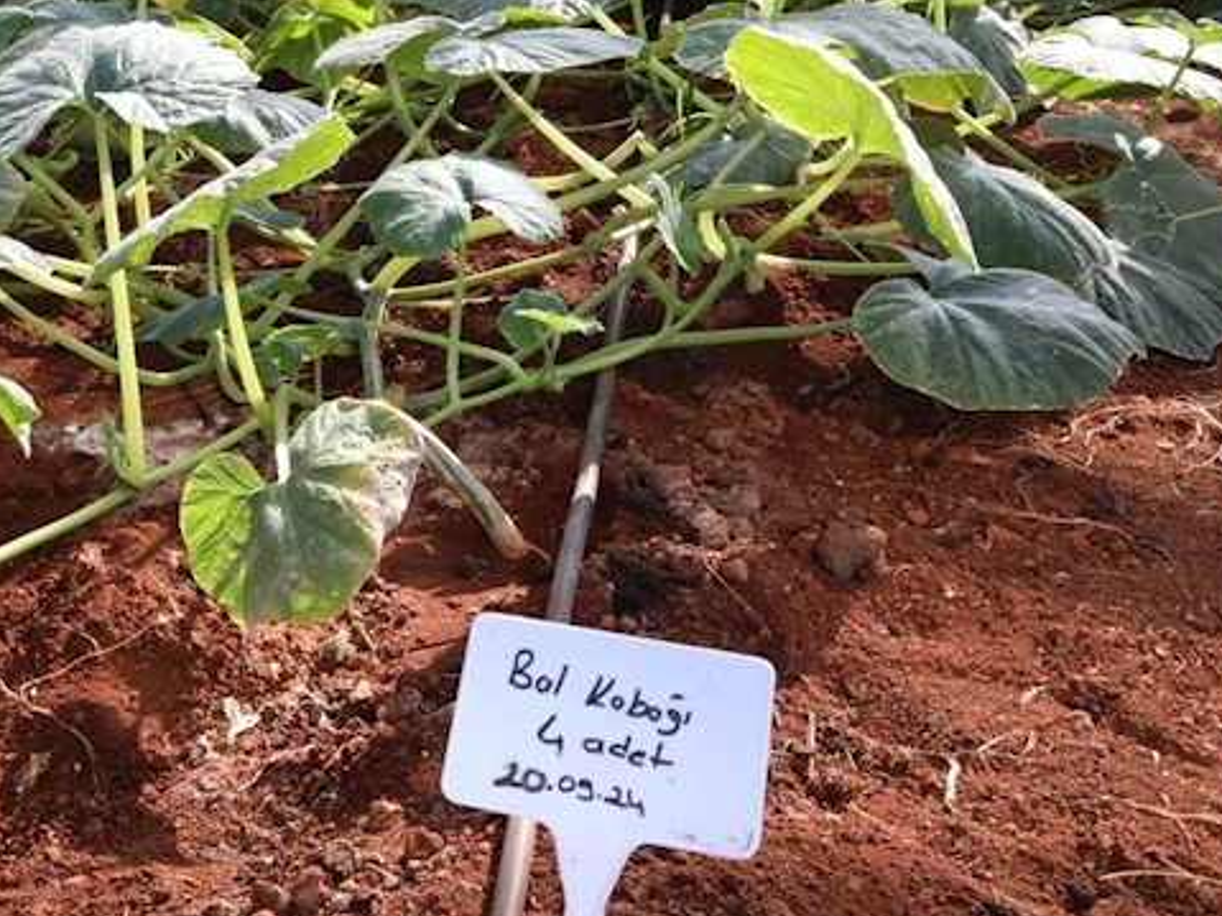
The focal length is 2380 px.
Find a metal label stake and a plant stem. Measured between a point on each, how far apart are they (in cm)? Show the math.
Metal label stake: pixel (611, 751), depth ≈ 95.0 cm
Plant stem: pixel (121, 322), depth ≈ 132.7 cm
Gap across the image ≈ 28.2 cm
Depth gap = 132.7 − 95.0 = 37.7 cm
Distance = √(gap across the image² + depth gap²) = √(28.2² + 37.7²) = 47.1 cm
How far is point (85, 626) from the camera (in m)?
1.226
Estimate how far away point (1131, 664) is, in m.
1.174
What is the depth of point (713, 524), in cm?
130.0
